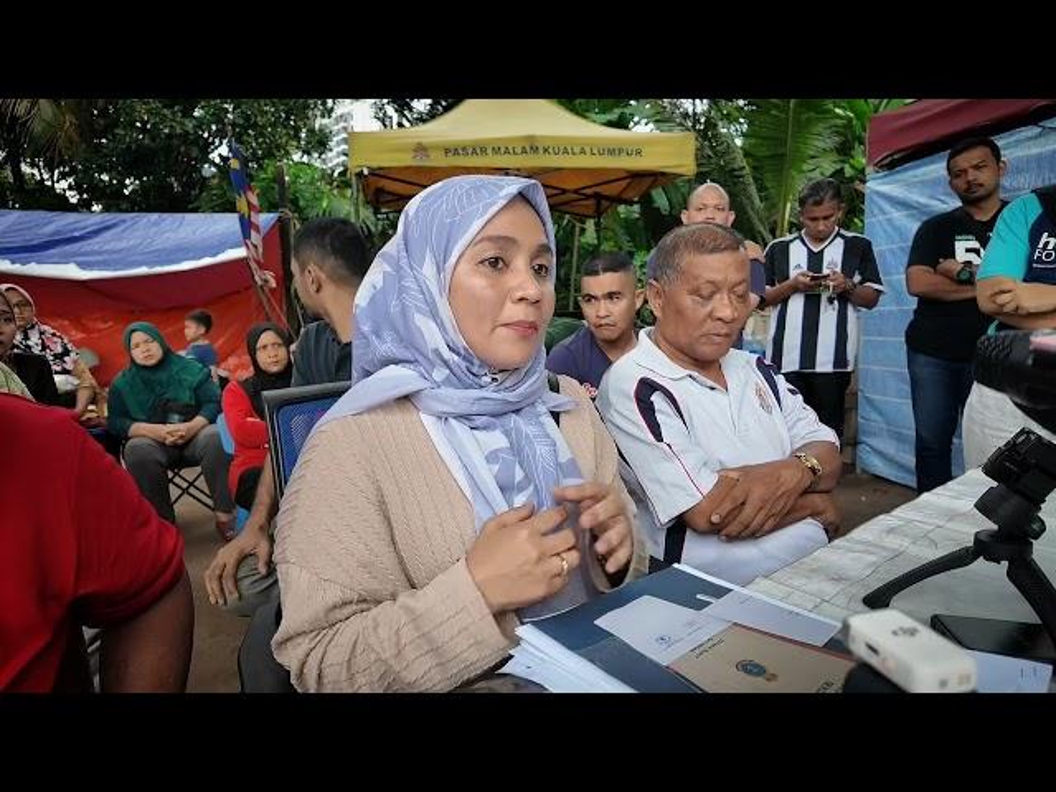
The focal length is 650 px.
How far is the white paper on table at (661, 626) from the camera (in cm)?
92.7
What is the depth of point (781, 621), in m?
0.97
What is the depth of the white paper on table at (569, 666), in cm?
83.6
